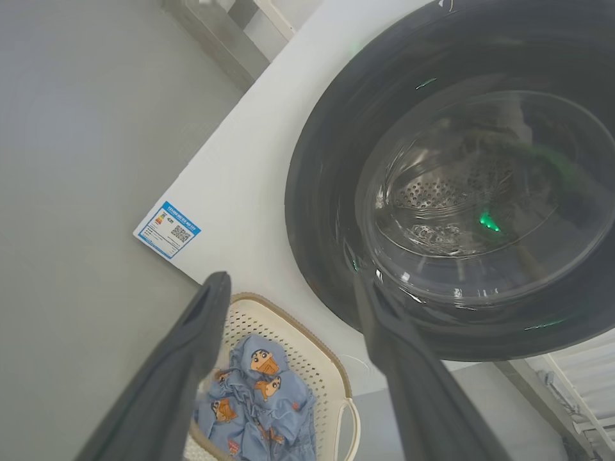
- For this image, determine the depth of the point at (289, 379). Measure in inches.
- 19.6 in.
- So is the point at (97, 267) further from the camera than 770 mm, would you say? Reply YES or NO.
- NO.
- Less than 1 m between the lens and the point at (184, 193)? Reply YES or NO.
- YES.
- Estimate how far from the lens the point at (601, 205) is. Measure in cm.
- 36.8 cm.
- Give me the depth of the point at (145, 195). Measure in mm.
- 586 mm.
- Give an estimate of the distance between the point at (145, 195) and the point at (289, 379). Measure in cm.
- 41.6 cm.
